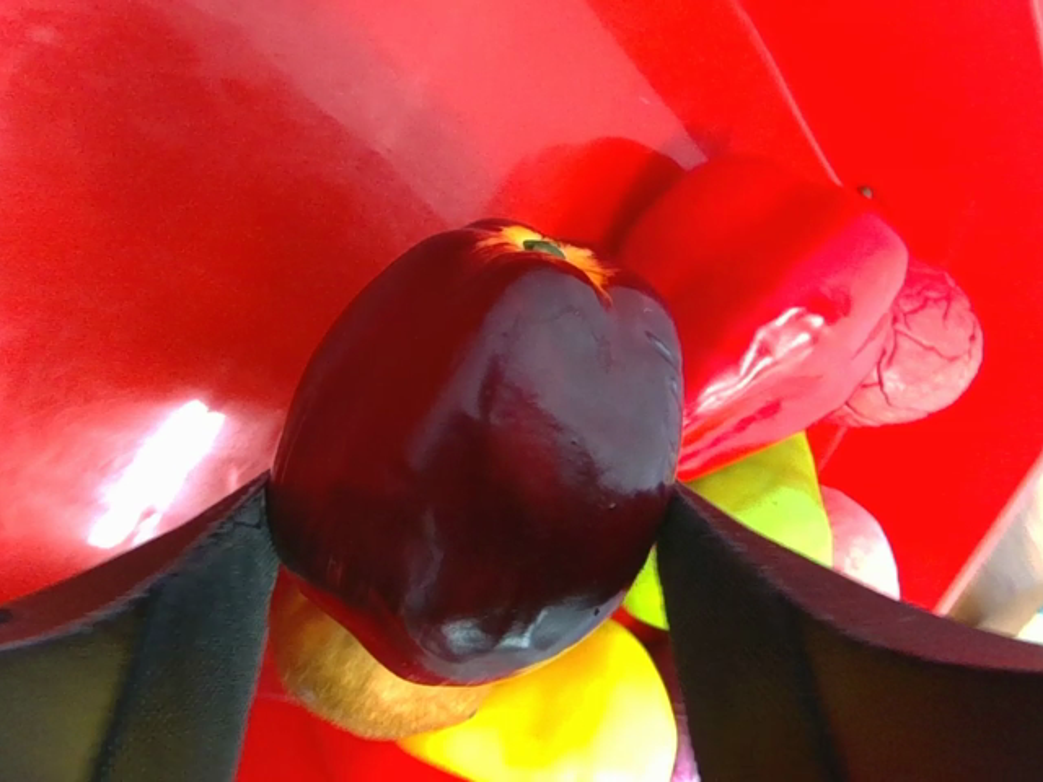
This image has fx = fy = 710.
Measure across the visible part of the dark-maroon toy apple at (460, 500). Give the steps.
Real size: about 7.8 cm
Endpoints: (394, 671), (560, 243)
Apparent size = sqrt((560 - 394)^2 + (671 - 243)^2) = 459 px
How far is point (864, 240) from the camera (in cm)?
16.6
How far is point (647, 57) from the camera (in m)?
0.201
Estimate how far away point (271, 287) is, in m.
0.174
